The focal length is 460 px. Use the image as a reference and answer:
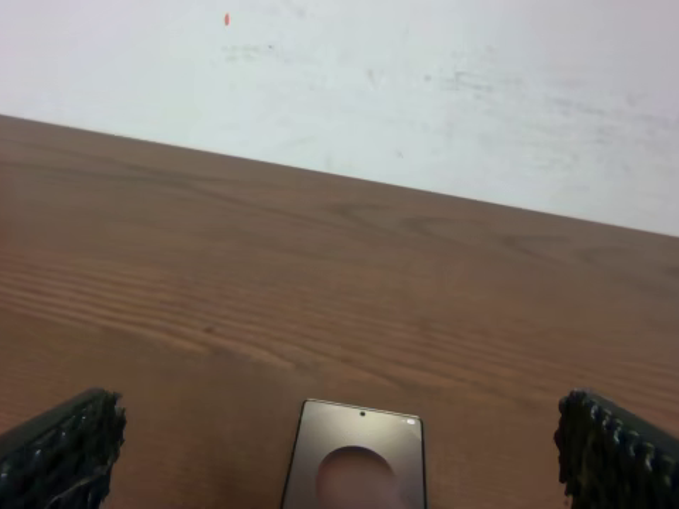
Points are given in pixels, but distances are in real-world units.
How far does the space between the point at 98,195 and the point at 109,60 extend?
20.5 cm

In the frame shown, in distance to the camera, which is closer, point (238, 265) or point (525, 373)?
point (525, 373)

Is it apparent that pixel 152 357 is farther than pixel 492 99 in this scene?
No

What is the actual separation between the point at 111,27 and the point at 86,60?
56 mm

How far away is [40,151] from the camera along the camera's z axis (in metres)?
0.555

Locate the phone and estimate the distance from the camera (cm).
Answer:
[355, 455], 26.5 cm

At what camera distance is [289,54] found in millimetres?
552

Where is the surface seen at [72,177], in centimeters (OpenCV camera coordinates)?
(-29.7, -8.6, 51.2)

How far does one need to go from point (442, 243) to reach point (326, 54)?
0.868ft

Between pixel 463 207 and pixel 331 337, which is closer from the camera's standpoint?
pixel 331 337

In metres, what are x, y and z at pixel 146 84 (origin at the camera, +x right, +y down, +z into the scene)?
(-0.247, -0.218, 0.588)

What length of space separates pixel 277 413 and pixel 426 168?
41.3 cm

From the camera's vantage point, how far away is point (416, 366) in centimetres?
34.2

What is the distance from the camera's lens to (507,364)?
0.358m

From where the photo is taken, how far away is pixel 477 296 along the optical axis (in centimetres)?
42.9

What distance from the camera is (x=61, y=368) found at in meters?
0.297

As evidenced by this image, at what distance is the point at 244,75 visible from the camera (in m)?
0.570

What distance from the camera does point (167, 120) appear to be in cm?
61.0
